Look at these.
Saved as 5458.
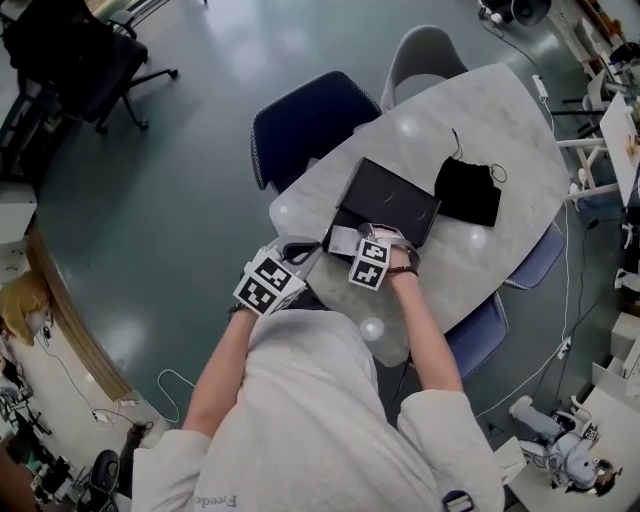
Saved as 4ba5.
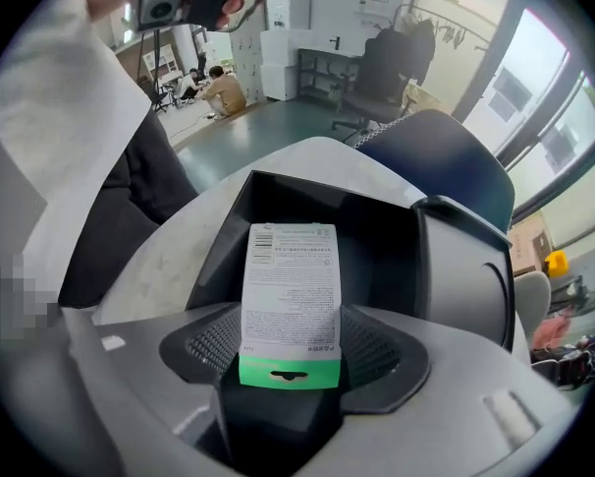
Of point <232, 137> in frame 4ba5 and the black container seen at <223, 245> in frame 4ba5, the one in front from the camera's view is the black container seen at <223, 245> in frame 4ba5.
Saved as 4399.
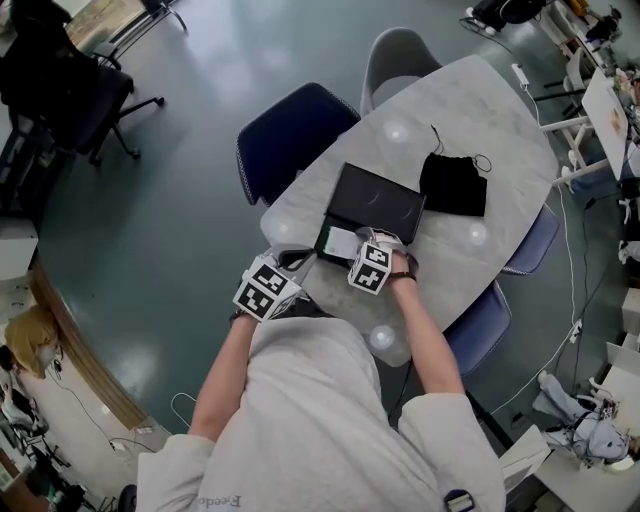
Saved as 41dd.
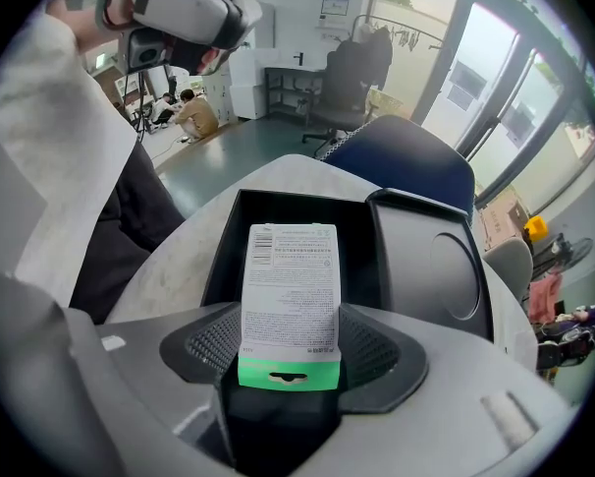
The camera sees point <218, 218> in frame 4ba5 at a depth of 147 millimeters.
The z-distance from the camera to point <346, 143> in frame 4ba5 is 1189 millimeters.
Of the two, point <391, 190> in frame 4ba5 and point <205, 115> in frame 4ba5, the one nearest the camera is point <391, 190> in frame 4ba5.
